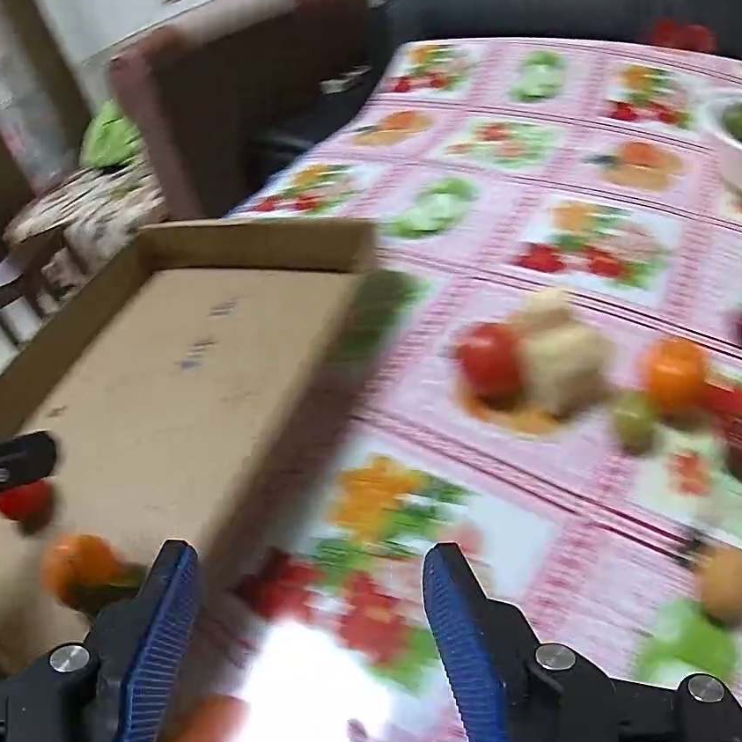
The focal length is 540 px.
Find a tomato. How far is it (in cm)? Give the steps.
Pixel: (486, 354)
Opposite edges: (482, 322), (492, 400)
Span in the image = √((492 − 482)² + (400 − 322)²) = 79 px
Physical span ≈ 3.6 cm
Distance from the camera = focal length × physical span ÷ span in the image = 540 × 3.6 ÷ 79 = 24.6 cm
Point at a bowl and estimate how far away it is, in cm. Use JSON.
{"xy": [735, 155], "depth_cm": 25.2}
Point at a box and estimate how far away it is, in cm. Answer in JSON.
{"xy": [172, 370], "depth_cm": 31.8}
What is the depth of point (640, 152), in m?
0.349
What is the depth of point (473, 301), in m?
0.296
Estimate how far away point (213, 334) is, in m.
0.331
